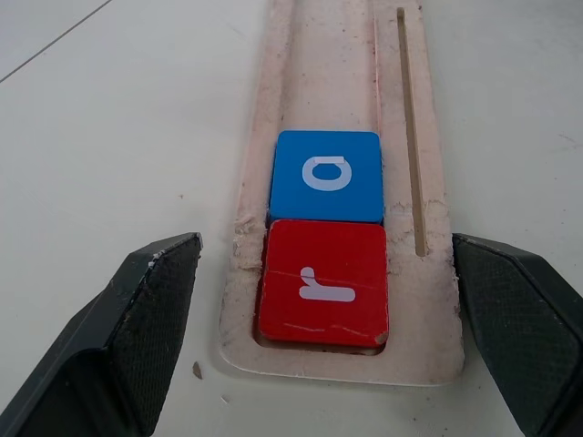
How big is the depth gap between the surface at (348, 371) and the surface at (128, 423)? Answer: 2.0 cm.
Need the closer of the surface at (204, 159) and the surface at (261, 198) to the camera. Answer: The nearer one is the surface at (261, 198).
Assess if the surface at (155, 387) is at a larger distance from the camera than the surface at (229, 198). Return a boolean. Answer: false
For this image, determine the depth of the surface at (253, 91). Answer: It's 14.2 cm away.
